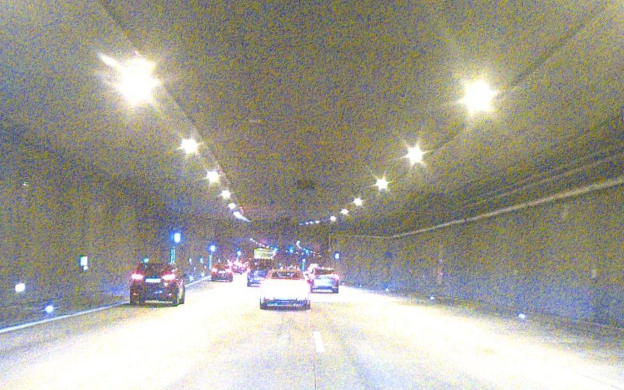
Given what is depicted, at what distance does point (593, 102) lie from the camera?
2272 centimetres

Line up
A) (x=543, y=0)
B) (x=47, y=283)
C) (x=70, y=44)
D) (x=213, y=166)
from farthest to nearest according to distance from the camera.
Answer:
(x=213, y=166), (x=47, y=283), (x=70, y=44), (x=543, y=0)

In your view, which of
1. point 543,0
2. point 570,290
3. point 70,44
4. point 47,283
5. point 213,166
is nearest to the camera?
point 543,0

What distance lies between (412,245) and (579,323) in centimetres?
4184

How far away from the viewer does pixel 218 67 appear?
21.1 metres

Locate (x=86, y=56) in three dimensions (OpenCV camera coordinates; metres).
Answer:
(-4.13, -2.41, 20.47)

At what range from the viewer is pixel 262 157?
126ft

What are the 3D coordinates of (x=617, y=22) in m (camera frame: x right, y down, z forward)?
(4.36, -2.34, 15.51)

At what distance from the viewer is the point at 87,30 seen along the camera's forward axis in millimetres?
18234

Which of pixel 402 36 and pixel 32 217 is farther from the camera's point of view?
pixel 32 217

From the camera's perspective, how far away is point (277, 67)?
20.8m

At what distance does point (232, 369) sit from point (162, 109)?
39.6 ft

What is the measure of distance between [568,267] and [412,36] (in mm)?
15971

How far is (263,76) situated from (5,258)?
1258 cm

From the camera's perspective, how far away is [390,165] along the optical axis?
3897cm

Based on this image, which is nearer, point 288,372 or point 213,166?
point 288,372

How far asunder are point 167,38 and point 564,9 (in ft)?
22.5

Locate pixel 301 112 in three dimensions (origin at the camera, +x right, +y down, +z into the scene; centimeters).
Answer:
(-24, -189, 2660)

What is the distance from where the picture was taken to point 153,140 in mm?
34594

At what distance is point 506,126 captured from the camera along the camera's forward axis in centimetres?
2719

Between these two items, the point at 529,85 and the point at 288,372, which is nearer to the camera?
the point at 288,372

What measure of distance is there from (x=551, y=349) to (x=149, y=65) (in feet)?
30.0

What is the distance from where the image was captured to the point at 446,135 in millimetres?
29741
